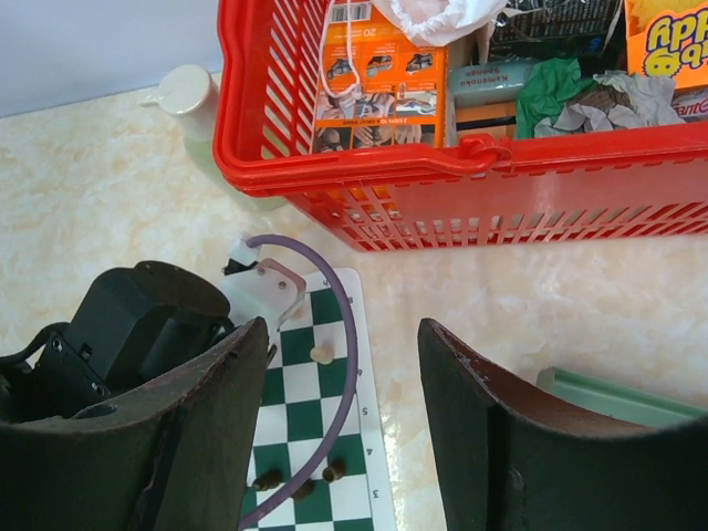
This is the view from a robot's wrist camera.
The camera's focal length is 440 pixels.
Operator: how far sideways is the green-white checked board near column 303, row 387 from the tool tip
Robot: left 1.8 inches
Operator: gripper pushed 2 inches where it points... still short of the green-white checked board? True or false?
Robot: true
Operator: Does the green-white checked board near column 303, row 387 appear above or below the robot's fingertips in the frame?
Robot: below
